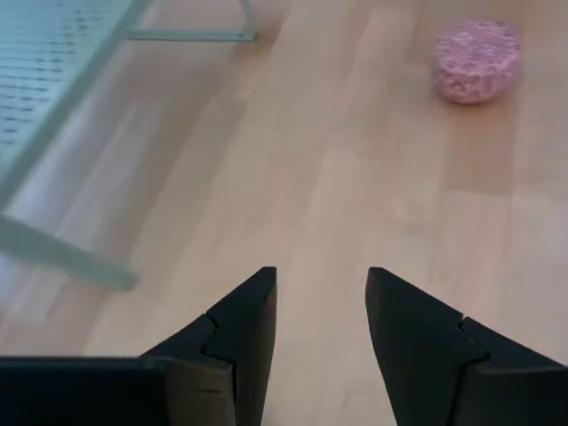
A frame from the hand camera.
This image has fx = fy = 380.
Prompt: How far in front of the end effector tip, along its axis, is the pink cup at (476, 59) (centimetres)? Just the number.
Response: 21.5

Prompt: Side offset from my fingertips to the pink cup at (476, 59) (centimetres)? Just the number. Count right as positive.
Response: 13.4

